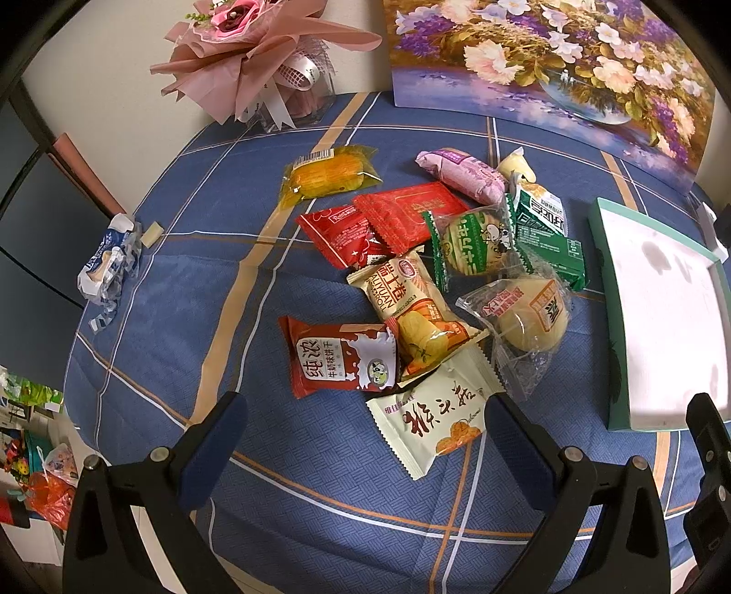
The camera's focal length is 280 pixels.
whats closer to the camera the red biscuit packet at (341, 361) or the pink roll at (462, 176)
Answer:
The red biscuit packet
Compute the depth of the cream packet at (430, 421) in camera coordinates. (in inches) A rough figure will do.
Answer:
7in
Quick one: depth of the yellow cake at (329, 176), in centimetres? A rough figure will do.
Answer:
26cm
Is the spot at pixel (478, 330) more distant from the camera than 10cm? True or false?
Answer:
True
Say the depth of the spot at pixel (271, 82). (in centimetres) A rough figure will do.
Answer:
28cm
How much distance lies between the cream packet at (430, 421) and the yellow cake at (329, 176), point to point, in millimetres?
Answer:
244mm
